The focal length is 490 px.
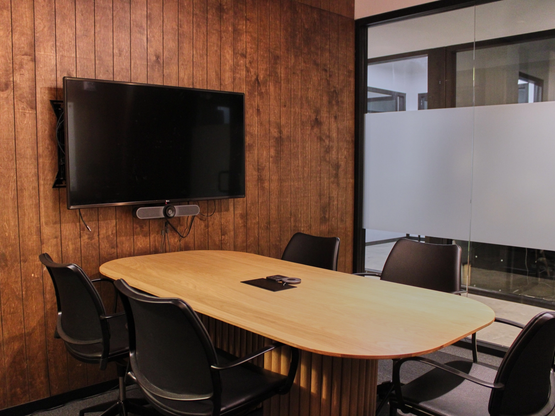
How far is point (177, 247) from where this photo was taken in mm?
3665

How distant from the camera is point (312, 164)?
452cm

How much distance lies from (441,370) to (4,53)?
2.94 metres

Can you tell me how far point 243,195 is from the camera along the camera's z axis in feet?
12.8

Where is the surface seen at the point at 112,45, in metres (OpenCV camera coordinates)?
(-1.09, -1.08, 3.25)

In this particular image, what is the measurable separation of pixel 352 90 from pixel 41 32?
2865mm

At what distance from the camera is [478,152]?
12.9ft

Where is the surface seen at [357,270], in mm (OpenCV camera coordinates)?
(808, 628, 4940)

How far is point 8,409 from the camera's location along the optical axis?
2.93 meters

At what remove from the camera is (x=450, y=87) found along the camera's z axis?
408 cm

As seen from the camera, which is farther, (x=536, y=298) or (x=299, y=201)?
(x=299, y=201)

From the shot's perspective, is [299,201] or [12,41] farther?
[299,201]

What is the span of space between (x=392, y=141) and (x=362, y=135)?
1.27 ft

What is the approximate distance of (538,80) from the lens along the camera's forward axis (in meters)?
3.54

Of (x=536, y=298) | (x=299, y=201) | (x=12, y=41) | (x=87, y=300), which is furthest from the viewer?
(x=299, y=201)

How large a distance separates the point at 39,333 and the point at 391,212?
3070 mm

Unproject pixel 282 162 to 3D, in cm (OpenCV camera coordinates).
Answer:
(5, -40, 428)

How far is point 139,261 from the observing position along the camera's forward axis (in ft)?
10.6

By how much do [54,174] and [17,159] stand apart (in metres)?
0.22

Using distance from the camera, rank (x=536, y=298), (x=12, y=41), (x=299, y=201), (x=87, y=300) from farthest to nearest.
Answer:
1. (x=299, y=201)
2. (x=536, y=298)
3. (x=12, y=41)
4. (x=87, y=300)

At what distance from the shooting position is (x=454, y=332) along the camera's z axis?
1.92 metres

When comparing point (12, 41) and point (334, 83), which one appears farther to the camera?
point (334, 83)

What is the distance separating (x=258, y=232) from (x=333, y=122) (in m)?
1.34
